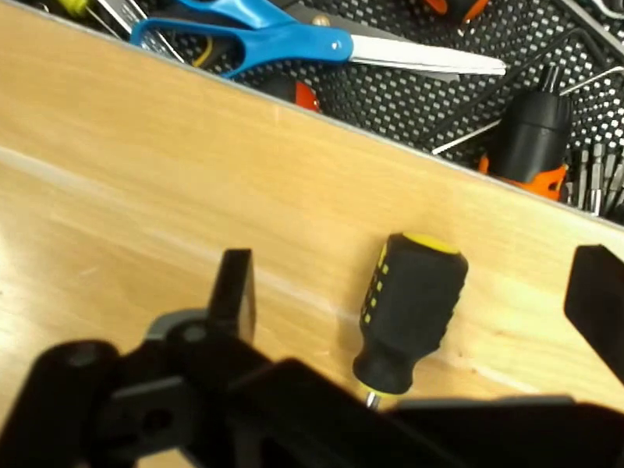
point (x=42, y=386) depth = 9.3 centimetres.
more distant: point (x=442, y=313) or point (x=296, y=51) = Point (x=296, y=51).
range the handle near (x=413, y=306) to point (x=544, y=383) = 7.9 centimetres.
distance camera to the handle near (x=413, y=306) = 24.2 centimetres.
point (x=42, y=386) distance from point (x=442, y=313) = 18.0 centimetres.
